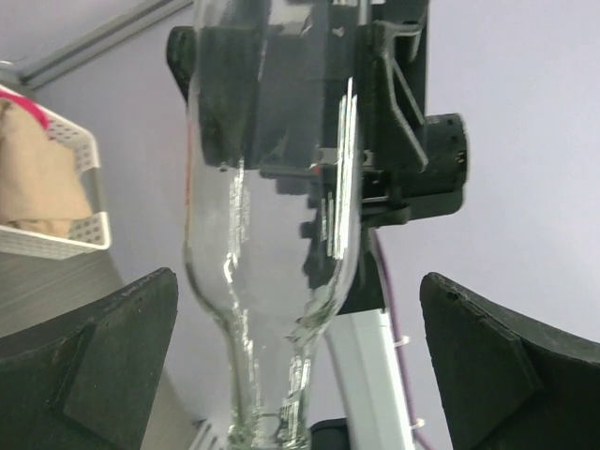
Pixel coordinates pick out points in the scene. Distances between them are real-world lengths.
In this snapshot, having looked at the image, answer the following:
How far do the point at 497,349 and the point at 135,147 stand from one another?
2.448 ft

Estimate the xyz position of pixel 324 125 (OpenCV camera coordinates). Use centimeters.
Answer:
(0.7, -2.9, 11.7)

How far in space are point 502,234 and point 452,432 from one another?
2.001 feet

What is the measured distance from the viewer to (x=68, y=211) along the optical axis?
576 mm

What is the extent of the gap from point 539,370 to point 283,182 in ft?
0.25

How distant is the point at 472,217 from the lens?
2.148ft

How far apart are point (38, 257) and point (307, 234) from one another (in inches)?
24.20

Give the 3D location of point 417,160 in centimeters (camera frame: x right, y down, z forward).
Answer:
(5.1, -2.8, 17.6)

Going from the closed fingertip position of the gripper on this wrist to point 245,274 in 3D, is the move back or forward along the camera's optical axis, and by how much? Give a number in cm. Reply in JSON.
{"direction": "back", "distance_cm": 3.1}

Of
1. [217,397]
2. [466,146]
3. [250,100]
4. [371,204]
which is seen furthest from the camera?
[217,397]

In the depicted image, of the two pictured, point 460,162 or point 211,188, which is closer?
point 211,188

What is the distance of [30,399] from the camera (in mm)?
70

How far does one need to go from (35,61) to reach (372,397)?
751 millimetres

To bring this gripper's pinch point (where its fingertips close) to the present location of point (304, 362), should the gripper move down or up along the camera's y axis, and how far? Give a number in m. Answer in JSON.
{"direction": "down", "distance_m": 0.025}

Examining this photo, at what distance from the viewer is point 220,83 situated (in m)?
0.12

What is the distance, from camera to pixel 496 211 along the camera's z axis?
2.125 feet

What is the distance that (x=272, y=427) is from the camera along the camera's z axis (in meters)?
0.13

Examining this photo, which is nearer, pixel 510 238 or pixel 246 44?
pixel 246 44

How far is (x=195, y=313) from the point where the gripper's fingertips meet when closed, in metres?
0.67

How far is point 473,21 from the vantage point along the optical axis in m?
0.61

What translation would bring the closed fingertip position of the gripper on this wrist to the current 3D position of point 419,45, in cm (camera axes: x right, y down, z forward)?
(6.0, -10.7, 4.9)

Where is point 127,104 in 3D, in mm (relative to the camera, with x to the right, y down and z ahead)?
(-304, -213, 716)

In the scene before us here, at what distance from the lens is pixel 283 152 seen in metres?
0.12

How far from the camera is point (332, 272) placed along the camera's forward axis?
0.12 metres

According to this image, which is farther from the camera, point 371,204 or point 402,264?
point 402,264

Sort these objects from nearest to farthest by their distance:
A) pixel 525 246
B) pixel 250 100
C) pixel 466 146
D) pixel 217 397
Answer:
pixel 250 100 < pixel 466 146 < pixel 525 246 < pixel 217 397

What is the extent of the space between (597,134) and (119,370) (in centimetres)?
73.0
